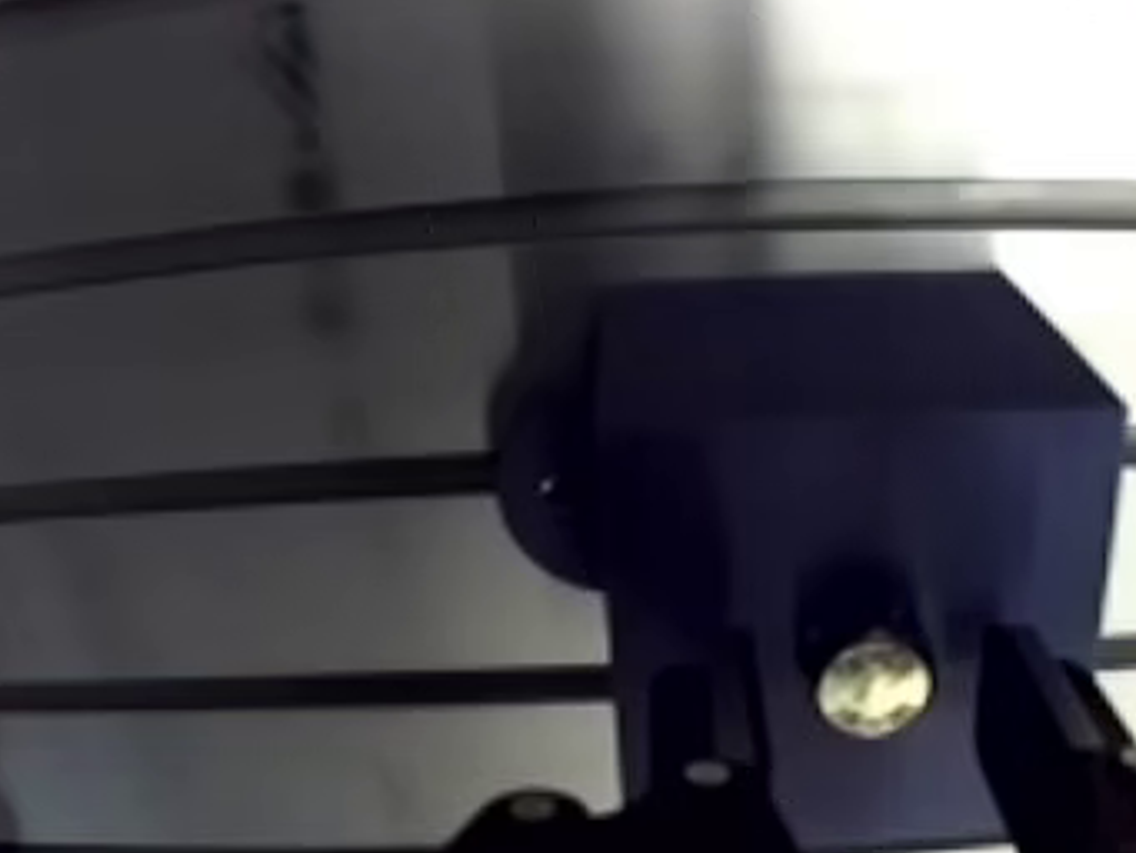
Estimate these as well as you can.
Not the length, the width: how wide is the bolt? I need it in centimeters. 1.6 centimeters
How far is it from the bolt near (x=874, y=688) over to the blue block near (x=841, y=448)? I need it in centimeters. 3.5 centimeters
